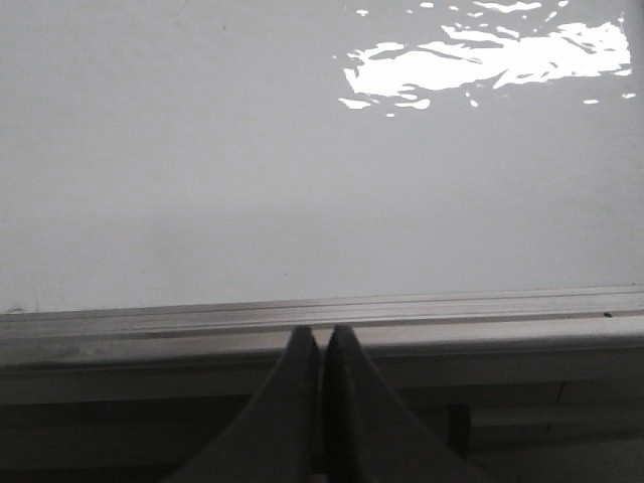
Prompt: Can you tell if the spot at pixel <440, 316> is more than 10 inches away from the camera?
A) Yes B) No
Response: B

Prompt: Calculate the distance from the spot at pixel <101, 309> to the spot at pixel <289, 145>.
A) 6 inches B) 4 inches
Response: B

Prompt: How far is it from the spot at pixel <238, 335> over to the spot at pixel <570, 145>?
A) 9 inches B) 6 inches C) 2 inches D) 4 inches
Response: B

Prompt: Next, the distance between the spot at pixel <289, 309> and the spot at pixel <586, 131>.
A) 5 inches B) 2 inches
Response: A

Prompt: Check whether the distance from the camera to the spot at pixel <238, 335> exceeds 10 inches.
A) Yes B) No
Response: B

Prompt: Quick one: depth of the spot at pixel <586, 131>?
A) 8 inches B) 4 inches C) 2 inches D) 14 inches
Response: A

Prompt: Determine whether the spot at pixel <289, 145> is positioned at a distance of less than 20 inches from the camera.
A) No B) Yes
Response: B

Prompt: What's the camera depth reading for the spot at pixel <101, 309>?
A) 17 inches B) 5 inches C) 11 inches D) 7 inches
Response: D

